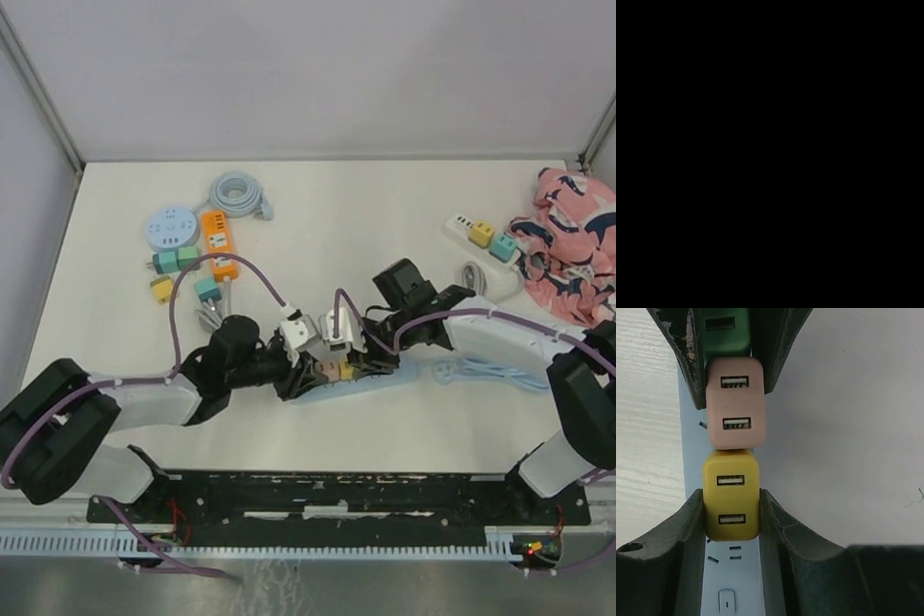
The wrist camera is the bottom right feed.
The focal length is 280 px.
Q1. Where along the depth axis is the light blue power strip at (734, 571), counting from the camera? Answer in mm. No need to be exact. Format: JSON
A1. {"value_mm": 169}

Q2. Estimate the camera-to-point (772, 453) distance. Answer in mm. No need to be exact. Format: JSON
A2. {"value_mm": 199}

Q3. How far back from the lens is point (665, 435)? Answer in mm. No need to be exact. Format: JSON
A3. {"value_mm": 185}

